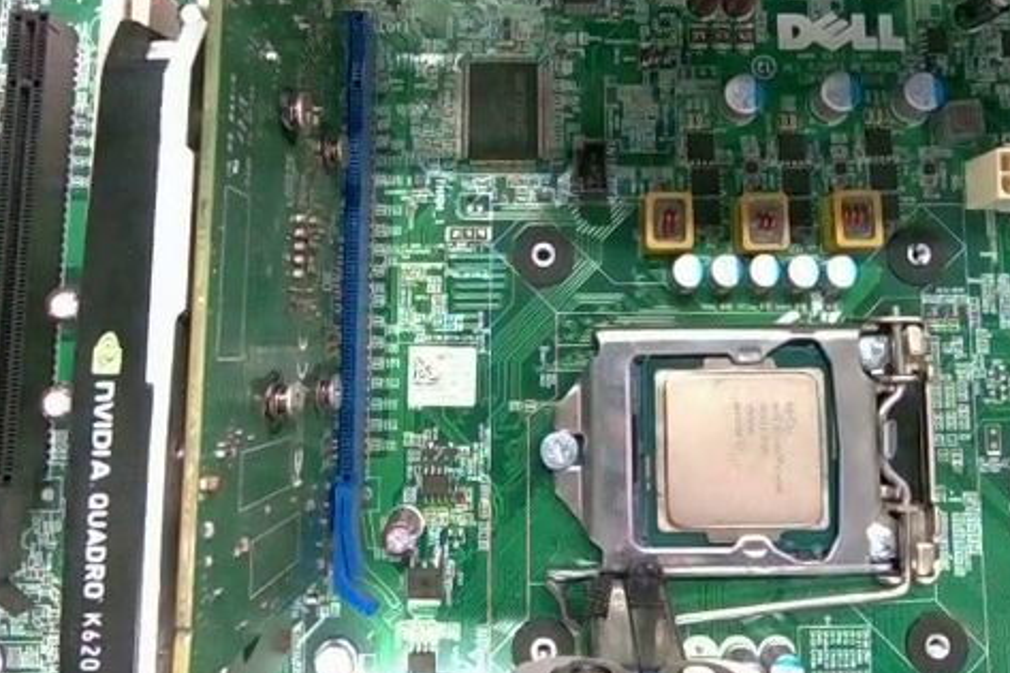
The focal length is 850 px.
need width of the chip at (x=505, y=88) Approx. 0.015 meters
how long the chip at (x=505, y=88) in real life Approx. 0.020 meters
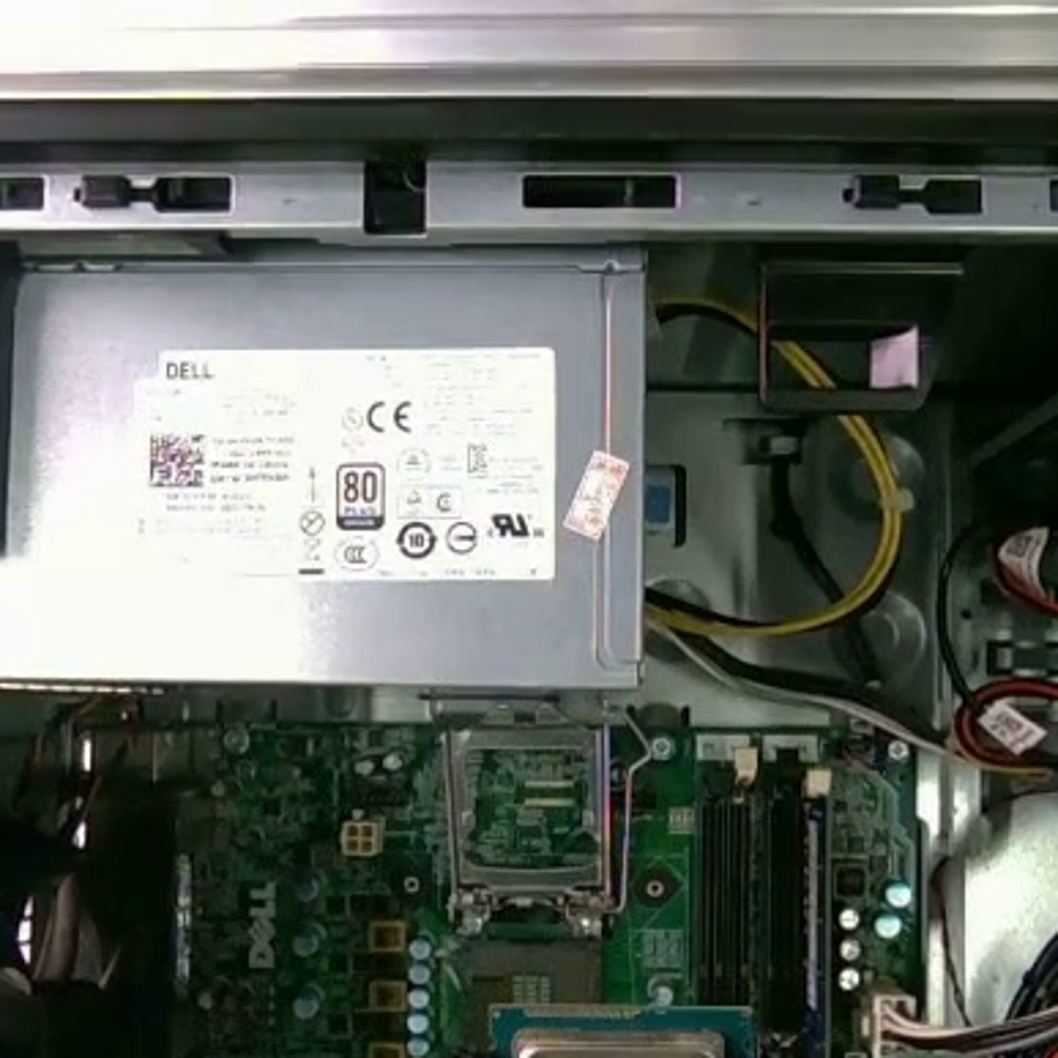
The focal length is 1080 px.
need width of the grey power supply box Approx. 0.078 meters
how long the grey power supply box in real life Approx. 0.116 meters
